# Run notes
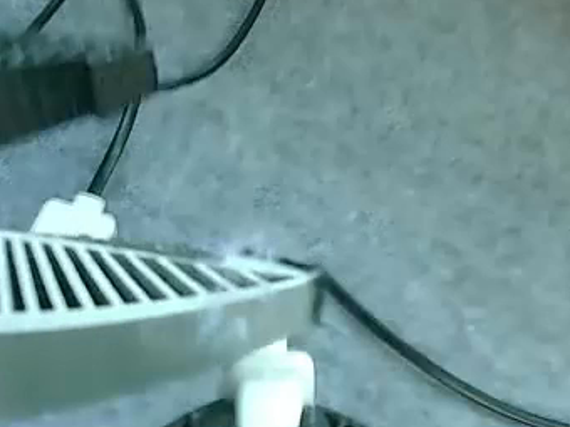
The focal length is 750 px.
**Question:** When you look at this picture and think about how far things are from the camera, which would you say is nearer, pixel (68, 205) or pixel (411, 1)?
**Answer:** Of pixel (68, 205) and pixel (411, 1), nearest the camera position is pixel (68, 205).

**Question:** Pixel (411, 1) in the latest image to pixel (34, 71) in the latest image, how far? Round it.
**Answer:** The real-world distance between pixel (411, 1) in the latest image and pixel (34, 71) in the latest image is approximately 27 cm.

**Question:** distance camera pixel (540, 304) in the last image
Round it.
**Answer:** Looking through the camera, pixel (540, 304) in the last image is about 32 cm away.

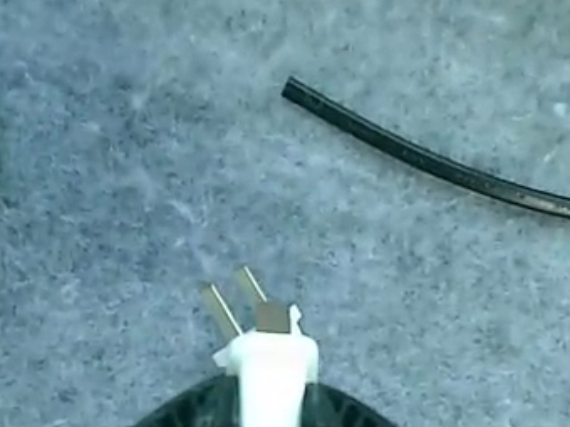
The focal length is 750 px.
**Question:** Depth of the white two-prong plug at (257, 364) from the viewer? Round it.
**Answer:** The z-distance from the camera to the white two-prong plug at (257, 364) is 13 cm.

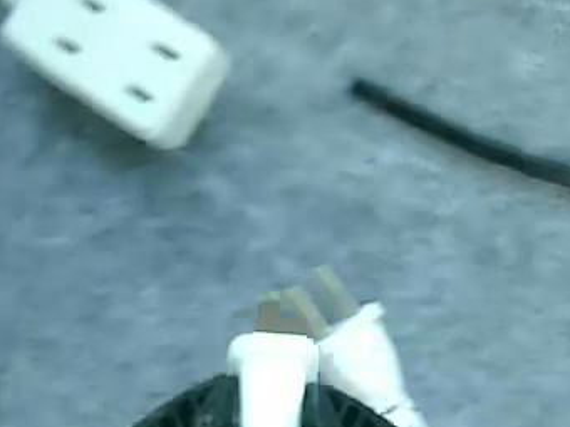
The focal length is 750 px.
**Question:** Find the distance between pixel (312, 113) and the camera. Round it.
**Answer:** Pixel (312, 113) lies at roughly 20 cm from the camera.

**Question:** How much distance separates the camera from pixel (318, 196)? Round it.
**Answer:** In this image, the depth of pixel (318, 196) is roughly 20 cm.

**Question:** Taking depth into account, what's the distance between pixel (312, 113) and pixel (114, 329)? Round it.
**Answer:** In the real scene, pixel (312, 113) and pixel (114, 329) are separated by 8 cm, point to point.

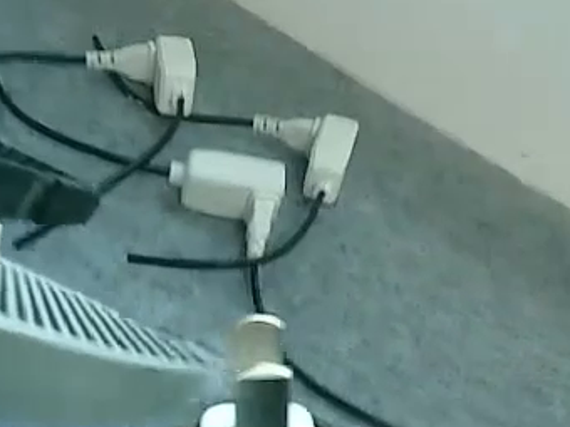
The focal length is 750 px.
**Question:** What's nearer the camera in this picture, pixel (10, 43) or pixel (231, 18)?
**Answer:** Looking at pixel (10, 43) and pixel (231, 18), the camera sits closer to pixel (10, 43).

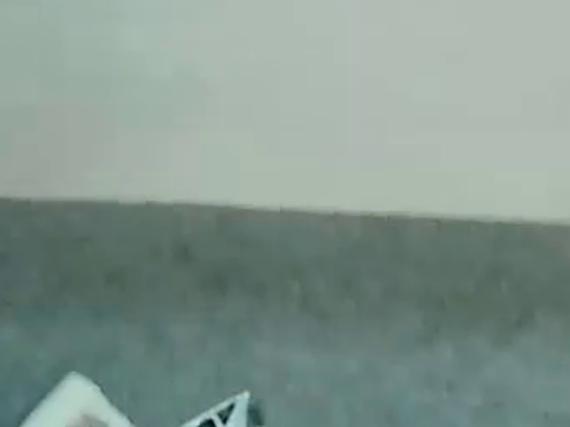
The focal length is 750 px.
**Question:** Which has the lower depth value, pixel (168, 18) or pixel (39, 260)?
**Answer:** Of the two, pixel (168, 18) and pixel (39, 260), the one nearest the camera is pixel (168, 18).

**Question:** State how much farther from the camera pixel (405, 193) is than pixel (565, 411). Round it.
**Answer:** How much farther pixel (405, 193) is than pixel (565, 411) from the camera: 8 cm.

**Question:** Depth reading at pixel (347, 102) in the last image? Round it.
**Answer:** The distance between the lens and pixel (347, 102) in the last image is 46 cm.

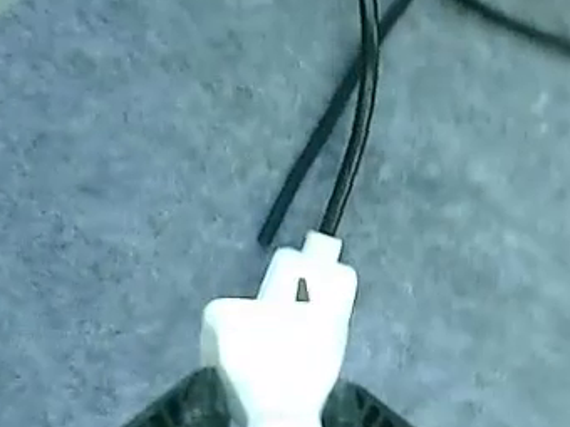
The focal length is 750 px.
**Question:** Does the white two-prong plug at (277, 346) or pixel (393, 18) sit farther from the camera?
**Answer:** For the white two-prong plug at (277, 346) versus pixel (393, 18), the deeper object is pixel (393, 18).

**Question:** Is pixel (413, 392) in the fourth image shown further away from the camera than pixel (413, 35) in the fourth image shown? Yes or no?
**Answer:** No.

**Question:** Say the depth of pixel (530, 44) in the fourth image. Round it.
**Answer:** Measured from the camera, pixel (530, 44) in the fourth image is 45 cm away.

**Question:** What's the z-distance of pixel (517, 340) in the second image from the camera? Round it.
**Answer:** Relative to the camera, pixel (517, 340) in the second image sits at a depth of 19 cm.

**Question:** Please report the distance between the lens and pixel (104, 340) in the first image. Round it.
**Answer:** The depth of pixel (104, 340) in the first image is 11 cm.

